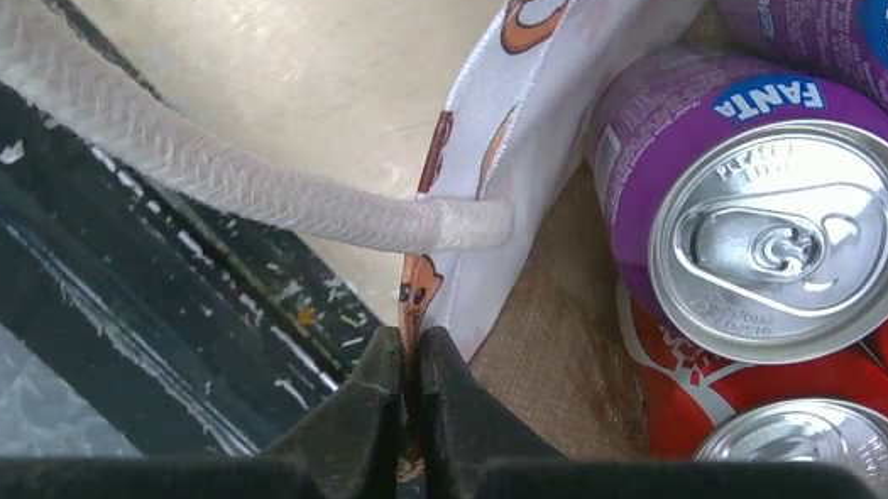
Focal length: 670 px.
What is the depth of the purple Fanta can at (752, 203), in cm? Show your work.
Actual size ≈ 6.0 cm
Edge pixels: (708, 348), (793, 73)
Apparent size = √((793 - 708)² + (348 - 73)²) = 288 px
Distance = focal length · actual size / apparent size = 670 · 6.0 / 288 = 14.0 cm
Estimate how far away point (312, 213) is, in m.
0.100
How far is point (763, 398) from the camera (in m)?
0.166
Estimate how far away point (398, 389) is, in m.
0.106
